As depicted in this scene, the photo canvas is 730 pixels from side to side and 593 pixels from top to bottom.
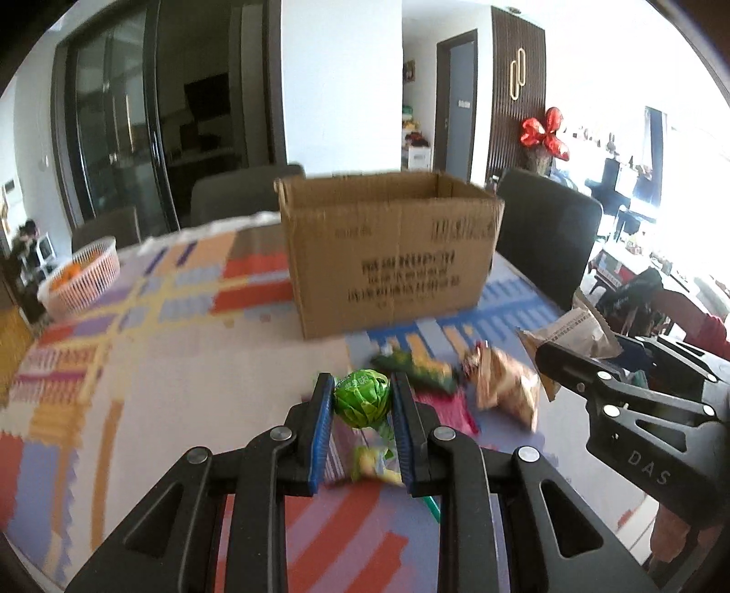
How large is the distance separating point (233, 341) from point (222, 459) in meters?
0.273

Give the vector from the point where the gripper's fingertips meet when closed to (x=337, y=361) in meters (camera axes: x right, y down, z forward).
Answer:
(-0.025, 0.019, 0.161)

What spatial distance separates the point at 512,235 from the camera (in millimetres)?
746

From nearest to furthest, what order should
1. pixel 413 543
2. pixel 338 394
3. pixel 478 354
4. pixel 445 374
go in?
1. pixel 338 394
2. pixel 413 543
3. pixel 445 374
4. pixel 478 354

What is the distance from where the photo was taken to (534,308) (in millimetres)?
357

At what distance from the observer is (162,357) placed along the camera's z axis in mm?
288

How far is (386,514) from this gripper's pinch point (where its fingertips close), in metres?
0.126

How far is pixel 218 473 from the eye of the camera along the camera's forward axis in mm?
60

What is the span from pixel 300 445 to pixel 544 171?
3.034 meters

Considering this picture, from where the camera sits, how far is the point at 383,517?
0.167m

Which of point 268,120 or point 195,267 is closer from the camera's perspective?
point 195,267

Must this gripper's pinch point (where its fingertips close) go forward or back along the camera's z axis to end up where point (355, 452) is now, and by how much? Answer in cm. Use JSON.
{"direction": "forward", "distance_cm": 6.6}

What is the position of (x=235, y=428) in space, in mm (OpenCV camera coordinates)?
(-117, 109, 226)

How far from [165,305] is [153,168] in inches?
54.35

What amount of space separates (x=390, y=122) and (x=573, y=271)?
114.5 centimetres

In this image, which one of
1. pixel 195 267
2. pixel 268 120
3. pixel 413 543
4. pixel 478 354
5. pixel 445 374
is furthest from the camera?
pixel 268 120

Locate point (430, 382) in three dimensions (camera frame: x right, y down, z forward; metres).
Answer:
(0.061, 0.064, 0.236)

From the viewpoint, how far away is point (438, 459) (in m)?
0.067

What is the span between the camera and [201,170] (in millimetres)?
2653

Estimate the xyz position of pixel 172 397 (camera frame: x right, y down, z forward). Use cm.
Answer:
(-20.5, 9.5, 24.4)

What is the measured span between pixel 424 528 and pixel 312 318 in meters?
0.226

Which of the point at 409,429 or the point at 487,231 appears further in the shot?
the point at 487,231

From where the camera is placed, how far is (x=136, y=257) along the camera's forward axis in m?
0.533

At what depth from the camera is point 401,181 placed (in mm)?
362

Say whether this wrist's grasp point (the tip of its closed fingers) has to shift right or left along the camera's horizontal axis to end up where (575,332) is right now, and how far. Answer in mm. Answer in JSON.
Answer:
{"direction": "right", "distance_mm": 123}

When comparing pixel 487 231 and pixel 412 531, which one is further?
pixel 487 231

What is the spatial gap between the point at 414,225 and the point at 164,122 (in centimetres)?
397.3
